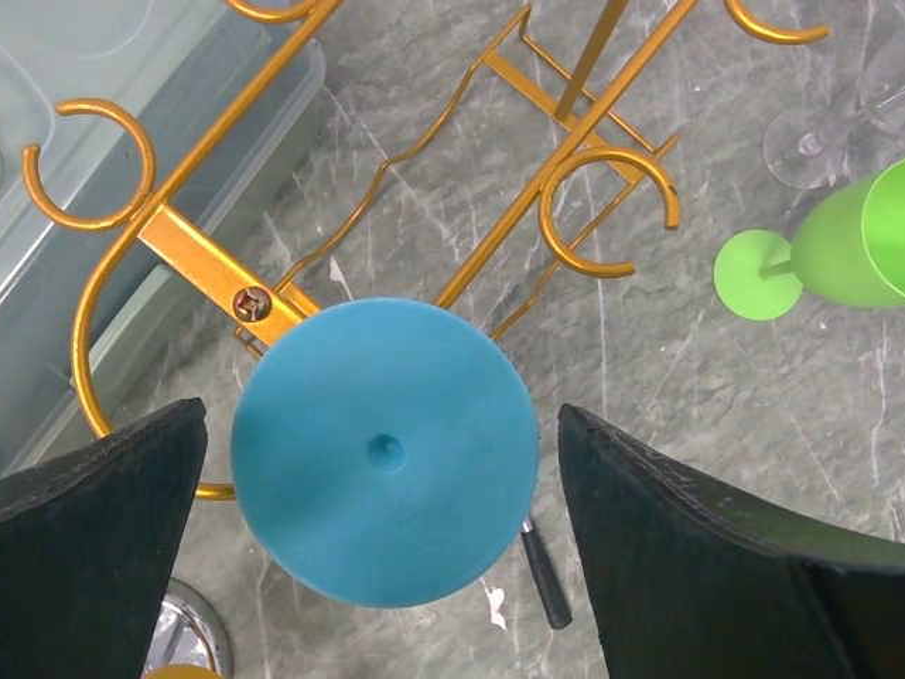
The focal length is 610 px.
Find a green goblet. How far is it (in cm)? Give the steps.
Position in the image: (898, 244)
Edges: (854, 183), (865, 307)
Size in the image = √((865 − 854)² + (307 − 183)²) = 124 px
True size ≈ 7.3 cm
Distance from the camera = focal length × true size / size in the image = 610 × 7.3 / 124 = 35.9 cm
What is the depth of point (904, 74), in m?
0.379
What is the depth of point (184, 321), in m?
0.491
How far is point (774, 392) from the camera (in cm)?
49.3
